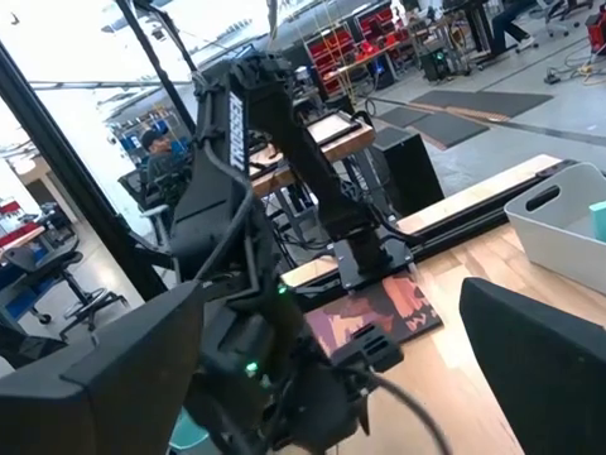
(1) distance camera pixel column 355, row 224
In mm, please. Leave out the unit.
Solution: 661
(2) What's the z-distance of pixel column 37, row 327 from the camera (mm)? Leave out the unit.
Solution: 3818
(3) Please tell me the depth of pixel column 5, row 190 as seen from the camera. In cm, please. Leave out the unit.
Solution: 411.2
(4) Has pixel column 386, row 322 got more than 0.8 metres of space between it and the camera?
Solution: Nope.
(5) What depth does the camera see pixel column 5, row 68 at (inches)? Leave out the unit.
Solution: 22.4
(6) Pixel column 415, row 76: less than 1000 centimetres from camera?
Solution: Yep.
